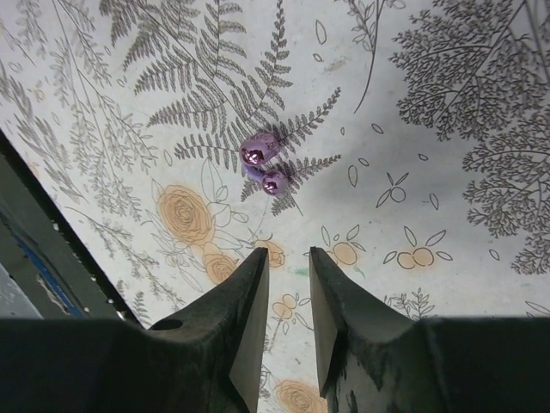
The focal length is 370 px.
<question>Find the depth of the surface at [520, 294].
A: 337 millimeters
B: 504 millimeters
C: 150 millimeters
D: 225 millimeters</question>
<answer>C</answer>
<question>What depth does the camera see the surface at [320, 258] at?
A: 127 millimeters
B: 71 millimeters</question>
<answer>A</answer>
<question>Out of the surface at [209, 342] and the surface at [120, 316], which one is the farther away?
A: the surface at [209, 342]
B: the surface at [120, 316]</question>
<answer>B</answer>
